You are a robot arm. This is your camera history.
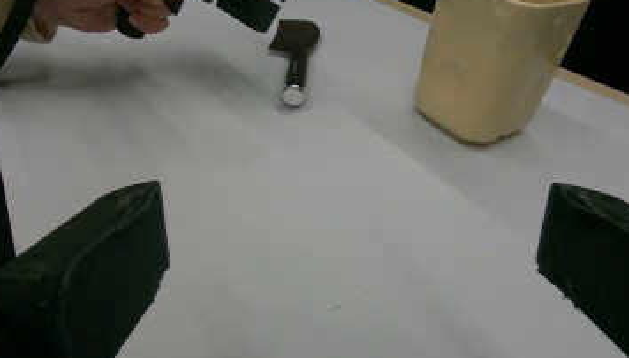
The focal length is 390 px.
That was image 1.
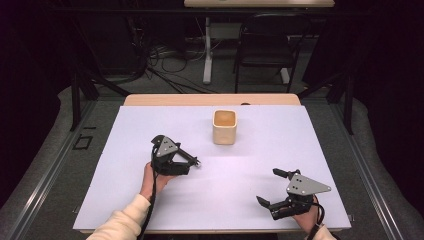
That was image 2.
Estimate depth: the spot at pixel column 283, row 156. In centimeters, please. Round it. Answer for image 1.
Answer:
27 cm
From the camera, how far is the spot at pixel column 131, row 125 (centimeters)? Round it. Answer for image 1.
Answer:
29 cm
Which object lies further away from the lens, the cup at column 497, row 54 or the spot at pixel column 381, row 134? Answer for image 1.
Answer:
the spot at pixel column 381, row 134
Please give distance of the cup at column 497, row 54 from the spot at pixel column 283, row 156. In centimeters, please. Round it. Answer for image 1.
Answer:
16 cm
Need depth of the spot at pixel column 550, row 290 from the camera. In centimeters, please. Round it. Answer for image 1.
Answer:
20 cm
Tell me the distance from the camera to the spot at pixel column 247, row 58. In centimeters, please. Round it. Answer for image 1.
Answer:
40 cm
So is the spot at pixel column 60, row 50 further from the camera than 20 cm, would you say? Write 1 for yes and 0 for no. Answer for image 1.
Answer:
1
